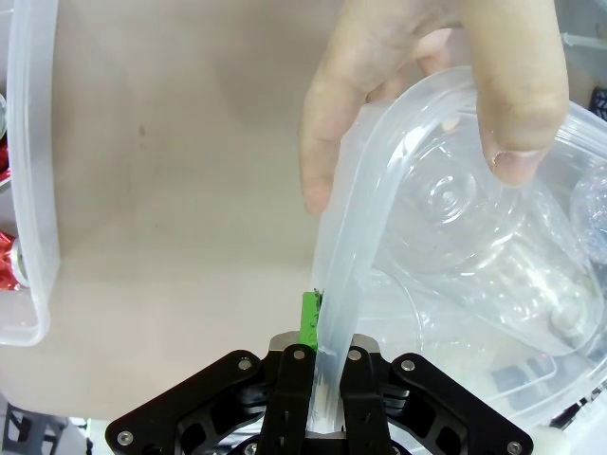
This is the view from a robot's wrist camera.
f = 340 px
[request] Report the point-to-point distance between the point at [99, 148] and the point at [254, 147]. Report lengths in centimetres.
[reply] About 14.3cm
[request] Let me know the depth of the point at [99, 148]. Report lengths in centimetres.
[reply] About 26.0cm
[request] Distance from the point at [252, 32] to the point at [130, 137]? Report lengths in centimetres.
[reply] About 14.0cm
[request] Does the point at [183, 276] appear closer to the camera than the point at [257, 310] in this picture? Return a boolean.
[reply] True
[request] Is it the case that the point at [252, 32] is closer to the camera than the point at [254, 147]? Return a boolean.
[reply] True
